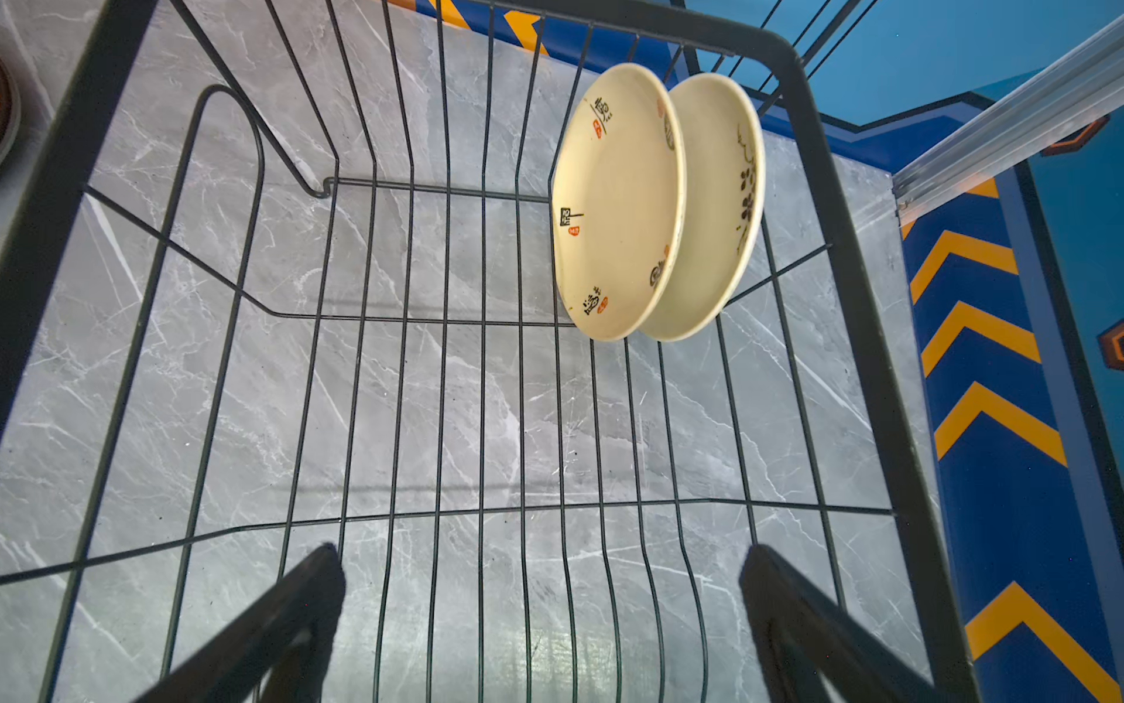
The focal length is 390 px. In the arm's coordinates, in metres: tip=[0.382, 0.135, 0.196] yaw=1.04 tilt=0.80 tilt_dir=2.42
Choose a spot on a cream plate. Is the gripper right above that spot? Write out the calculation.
Cream plate: pixel (618, 194)
Going straight down, the gripper lands at: (494, 509)
Gap right in the picture ≈ 0.073 m
Gap up in the picture ≈ 0.190 m
Picture right, in the arm's axes = (cos(yaw), sin(yaw)) = (cos(1.04), sin(1.04)) = (0.506, 0.862)
Picture up, in the arm's axes = (-sin(yaw), cos(yaw)) = (-0.862, 0.506)
Move = gap right × picture right + gap up × picture up = 0.073 × (0.506, 0.862) + 0.190 × (-0.862, 0.506) = (-0.127, 0.159) m
New position = tip + move = (0.382, 0.135) + (-0.127, 0.159) = (0.255, 0.294) m
Length of the move = √((-0.127)² + 0.159²) = 0.203 m
Lined up (within 0.02 m)? 0.203 ≥ 0.02, so no
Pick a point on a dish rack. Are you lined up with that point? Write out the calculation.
Dish rack: pixel (95, 84)
Going straight down, the gripper lands at: (494, 509)
Gap right in the picture ≈ -0.153 m
Gap up in the picture ≈ 0.142 m
Picture right, in the arm's axes = (cos(yaw), sin(yaw)) = (cos(1.04), sin(1.04)) = (0.506, 0.862)
Picture up, in the arm's axes = (-sin(yaw), cos(yaw)) = (-0.862, 0.506)
Move = gap right × picture right + gap up × picture up = -0.153 × (0.506, 0.862) + 0.142 × (-0.862, 0.506) = (-0.200, -0.060) m
New position = tip + move = (0.382, 0.135) + (-0.200, -0.060) = (0.182, 0.075) m
Length of the move = √((-0.200)² + (-0.060)²) = 0.209 m
Lined up (within 0.02 m)? 0.209 ≥ 0.02, so no
